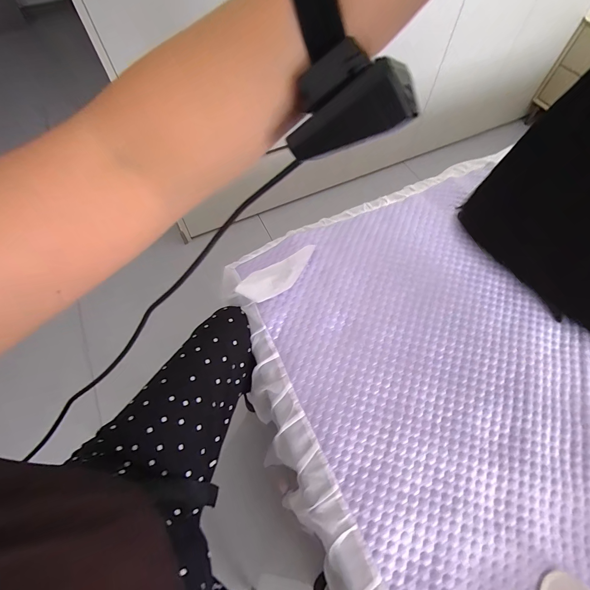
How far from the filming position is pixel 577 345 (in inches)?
25.26

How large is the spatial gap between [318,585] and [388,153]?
168.3 centimetres

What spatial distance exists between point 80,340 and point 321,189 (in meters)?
1.284

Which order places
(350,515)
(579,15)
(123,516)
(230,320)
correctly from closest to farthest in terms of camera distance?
(123,516) < (350,515) < (230,320) < (579,15)

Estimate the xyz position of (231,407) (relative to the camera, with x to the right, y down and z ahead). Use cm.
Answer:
(-12.2, 21.5, 60.5)

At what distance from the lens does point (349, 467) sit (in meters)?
0.519

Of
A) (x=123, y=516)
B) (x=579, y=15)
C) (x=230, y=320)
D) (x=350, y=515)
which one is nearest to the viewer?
(x=123, y=516)

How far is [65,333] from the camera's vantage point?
54.0cm

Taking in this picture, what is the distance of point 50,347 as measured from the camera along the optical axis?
0.534 meters

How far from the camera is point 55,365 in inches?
21.48

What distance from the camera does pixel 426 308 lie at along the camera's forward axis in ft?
2.186

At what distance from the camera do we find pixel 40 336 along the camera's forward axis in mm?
521

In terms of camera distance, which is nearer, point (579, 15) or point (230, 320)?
point (230, 320)

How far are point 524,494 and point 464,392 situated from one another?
0.170 meters

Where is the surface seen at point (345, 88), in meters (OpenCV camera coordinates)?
(0.025, -0.104, 0.159)

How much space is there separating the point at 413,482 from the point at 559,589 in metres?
0.218

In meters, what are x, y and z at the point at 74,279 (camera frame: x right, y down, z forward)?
(-0.133, -0.009, 0.192)

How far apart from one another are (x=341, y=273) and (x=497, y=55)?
128.9 cm

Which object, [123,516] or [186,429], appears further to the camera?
[186,429]

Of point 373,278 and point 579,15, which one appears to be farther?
point 579,15

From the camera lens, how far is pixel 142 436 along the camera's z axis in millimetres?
495

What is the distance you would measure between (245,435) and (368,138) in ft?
6.089

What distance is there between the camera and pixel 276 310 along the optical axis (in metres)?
0.653
